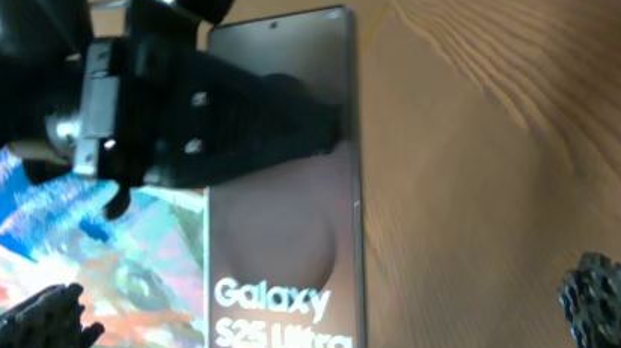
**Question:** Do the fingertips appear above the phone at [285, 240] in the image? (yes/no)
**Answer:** no

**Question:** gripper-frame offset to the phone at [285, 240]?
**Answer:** 10 mm to the left; 64 mm down; 106 mm forward

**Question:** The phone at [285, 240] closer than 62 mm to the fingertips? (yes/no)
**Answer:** no

